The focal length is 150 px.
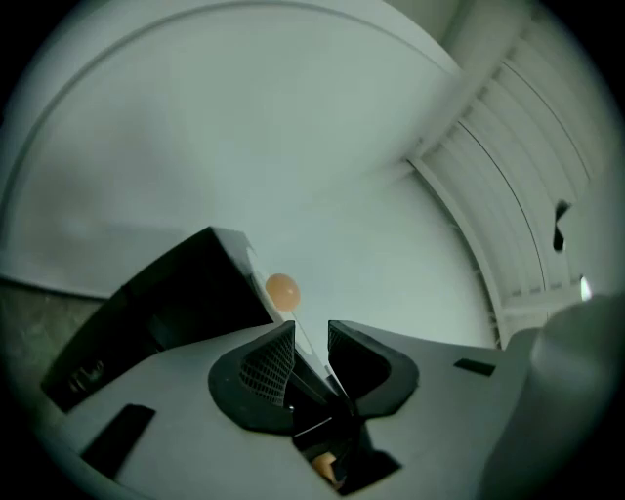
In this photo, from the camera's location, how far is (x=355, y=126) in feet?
1.907

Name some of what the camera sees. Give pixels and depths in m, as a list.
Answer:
- orange food (282, 290): 0.162 m

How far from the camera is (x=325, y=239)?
958 mm

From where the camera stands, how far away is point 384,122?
0.634 meters

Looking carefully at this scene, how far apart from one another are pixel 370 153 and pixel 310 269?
0.872m

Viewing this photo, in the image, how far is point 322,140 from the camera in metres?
0.571

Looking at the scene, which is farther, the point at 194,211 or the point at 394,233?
the point at 394,233

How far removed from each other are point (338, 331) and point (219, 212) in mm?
696

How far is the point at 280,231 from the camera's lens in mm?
915

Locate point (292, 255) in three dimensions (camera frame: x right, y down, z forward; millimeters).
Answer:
(-135, 44, 905)

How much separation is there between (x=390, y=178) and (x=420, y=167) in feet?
1.452

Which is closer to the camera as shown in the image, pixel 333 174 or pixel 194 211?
pixel 194 211

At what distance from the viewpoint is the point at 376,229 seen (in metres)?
1.037

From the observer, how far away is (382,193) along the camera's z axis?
3.705 feet

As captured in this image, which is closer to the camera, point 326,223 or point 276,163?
point 276,163

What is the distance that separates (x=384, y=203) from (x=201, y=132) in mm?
1206

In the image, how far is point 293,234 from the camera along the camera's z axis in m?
0.932

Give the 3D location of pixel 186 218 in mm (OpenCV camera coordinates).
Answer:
(-517, -121, 479)
